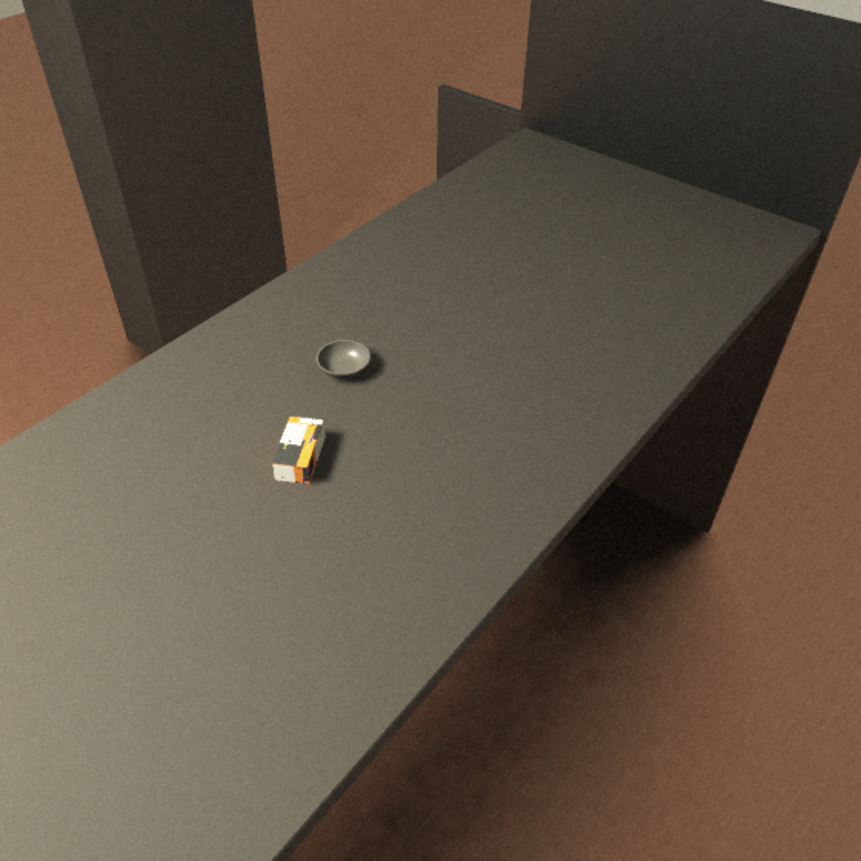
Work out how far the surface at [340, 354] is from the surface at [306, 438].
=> about 21.7 cm
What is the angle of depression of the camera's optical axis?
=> about 45°
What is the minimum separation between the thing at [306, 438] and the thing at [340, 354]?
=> about 10.8 cm
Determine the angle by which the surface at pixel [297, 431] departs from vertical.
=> about 90°
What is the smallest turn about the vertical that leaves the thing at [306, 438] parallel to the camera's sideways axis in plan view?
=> about 82°
